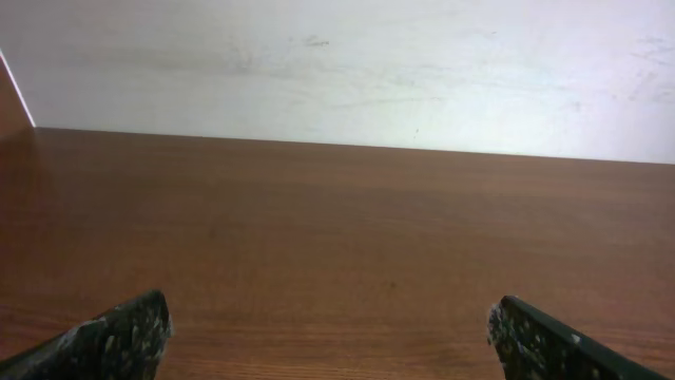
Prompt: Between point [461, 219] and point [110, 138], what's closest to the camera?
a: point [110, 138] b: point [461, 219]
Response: b: point [461, 219]

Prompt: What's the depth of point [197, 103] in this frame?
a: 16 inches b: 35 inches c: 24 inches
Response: c: 24 inches

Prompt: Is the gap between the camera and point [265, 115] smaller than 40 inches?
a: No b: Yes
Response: b: Yes

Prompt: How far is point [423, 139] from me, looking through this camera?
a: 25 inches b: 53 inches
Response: a: 25 inches

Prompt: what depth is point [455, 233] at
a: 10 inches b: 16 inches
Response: b: 16 inches

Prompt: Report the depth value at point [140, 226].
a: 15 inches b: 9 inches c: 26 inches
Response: a: 15 inches

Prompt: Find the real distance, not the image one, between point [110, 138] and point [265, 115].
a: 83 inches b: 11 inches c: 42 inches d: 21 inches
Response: b: 11 inches

